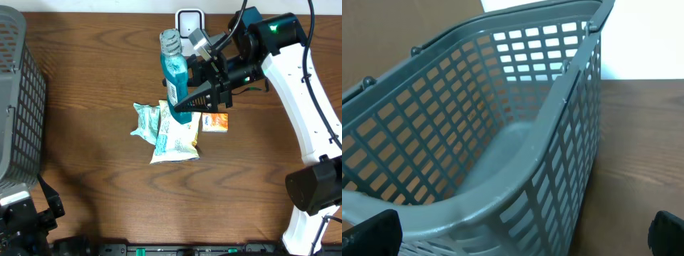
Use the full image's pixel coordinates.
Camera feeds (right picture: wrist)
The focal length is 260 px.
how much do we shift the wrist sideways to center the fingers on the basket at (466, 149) Maybe 10.9 cm left.
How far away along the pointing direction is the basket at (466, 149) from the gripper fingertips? About 36.6 cm.
